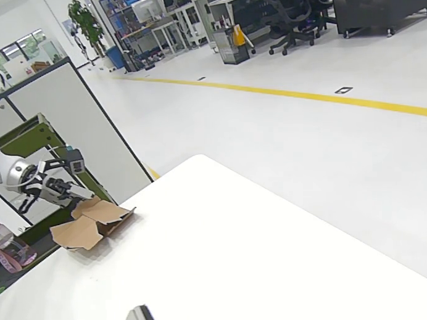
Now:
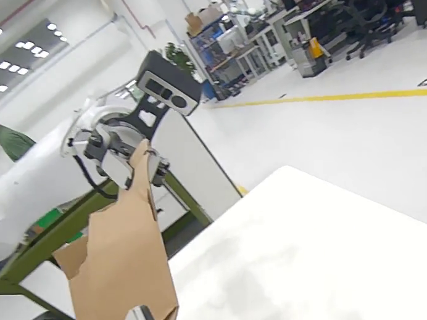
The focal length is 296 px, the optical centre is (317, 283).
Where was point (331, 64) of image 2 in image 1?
[254, 55]
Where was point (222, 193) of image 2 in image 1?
[130, 174]
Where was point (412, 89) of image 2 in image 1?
[330, 94]
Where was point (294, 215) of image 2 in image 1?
[208, 205]
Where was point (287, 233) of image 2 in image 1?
[201, 223]
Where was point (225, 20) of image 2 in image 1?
out of view
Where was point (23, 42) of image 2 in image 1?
out of view
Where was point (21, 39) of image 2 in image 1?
out of view
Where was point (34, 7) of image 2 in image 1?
out of view
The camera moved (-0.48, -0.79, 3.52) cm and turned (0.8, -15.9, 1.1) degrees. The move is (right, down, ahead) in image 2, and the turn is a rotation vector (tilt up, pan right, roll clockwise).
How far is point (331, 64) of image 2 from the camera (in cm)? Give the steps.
In image 1: (254, 55)
Lens distortion: too large to triangulate
Depth ≈ 335.7 cm
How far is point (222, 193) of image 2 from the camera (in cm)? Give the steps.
In image 1: (130, 174)
Lens distortion: too large to triangulate
Depth ≈ 141.3 cm
